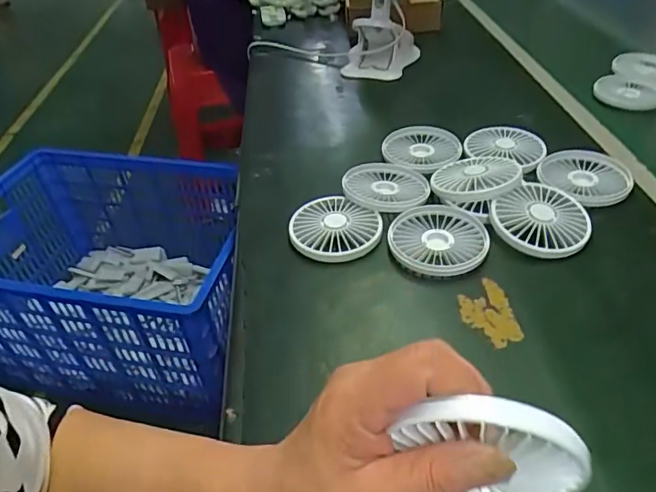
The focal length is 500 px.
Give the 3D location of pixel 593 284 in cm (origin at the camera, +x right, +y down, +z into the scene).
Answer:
(22.5, 3.2, 42.3)

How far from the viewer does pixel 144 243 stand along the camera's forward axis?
1391 millimetres

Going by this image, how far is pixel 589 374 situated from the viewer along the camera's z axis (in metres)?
0.354

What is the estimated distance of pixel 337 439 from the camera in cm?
20.5

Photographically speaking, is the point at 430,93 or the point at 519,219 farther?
the point at 430,93

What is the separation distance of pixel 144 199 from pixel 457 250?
1.042 metres

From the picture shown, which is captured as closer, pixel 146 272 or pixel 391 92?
pixel 391 92

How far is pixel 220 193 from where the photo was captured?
4.072 feet

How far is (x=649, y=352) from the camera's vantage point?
37.0 centimetres

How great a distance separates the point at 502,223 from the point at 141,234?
1131 millimetres

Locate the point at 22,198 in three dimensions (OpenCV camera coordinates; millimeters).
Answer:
(-733, -114, 1217)

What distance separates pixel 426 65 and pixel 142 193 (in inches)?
31.19

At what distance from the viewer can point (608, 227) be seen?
0.485m

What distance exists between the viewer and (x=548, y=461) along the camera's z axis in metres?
0.201

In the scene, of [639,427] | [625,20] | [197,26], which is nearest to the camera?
[639,427]

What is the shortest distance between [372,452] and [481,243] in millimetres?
283

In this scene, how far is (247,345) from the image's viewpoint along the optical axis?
410 mm

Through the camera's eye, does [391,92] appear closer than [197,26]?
Yes

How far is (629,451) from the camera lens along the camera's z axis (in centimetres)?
30.8

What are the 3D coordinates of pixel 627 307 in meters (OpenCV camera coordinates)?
(0.241, 0.049, 0.402)

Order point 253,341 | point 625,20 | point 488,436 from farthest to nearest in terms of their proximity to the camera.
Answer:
point 625,20
point 253,341
point 488,436

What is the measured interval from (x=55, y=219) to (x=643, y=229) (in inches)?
50.05
